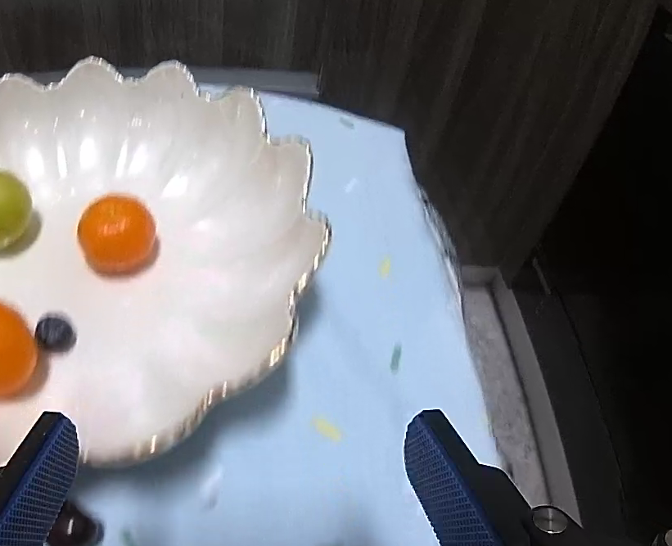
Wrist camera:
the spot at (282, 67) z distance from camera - 55.7 centimetres.
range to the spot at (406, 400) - 26.2 centimetres.
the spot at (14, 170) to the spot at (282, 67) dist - 35.3 centimetres.
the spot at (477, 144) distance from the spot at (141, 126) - 50.4 centimetres.
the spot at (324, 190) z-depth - 35.5 centimetres.
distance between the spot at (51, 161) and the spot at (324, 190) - 19.5 centimetres.
